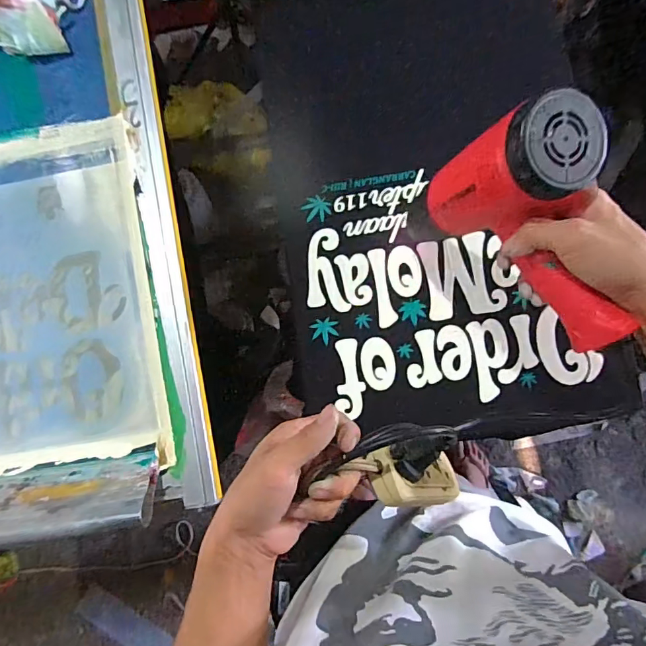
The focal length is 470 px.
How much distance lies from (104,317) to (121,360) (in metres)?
0.063

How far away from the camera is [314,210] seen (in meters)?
0.640

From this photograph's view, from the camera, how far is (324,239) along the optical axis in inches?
24.87

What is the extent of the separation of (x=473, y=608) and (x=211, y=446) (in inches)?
13.86

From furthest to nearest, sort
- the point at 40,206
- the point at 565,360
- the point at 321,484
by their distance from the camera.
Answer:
the point at 40,206 → the point at 565,360 → the point at 321,484

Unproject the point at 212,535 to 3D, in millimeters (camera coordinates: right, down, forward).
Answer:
(-80, 158, 323)

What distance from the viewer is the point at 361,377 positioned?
0.584 meters

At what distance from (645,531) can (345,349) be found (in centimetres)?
130.7

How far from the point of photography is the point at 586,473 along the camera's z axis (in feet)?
4.447

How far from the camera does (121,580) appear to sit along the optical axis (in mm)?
1432

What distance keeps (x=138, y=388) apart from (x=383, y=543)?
357 mm

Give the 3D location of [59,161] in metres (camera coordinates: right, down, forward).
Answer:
(-0.338, -0.199, 0.643)

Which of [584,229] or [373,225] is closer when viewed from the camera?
[584,229]

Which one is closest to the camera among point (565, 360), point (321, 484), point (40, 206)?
point (321, 484)

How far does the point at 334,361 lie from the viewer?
23.21 inches

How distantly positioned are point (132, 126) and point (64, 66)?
0.521 feet

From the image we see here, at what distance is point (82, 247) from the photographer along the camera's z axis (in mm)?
633

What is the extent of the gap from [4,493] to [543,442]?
1373mm

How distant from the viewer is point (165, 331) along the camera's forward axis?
0.570 metres

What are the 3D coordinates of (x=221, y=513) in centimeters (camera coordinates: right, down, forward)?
(-7.3, 14.1, 32.4)

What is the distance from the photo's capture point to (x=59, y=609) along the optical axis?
139.8 cm

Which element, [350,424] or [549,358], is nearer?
[350,424]

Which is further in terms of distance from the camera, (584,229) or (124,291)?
(124,291)
